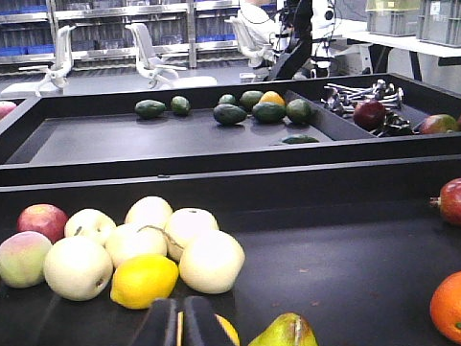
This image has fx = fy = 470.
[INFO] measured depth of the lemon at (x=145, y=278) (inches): 22.7
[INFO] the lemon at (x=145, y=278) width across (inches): 3.1
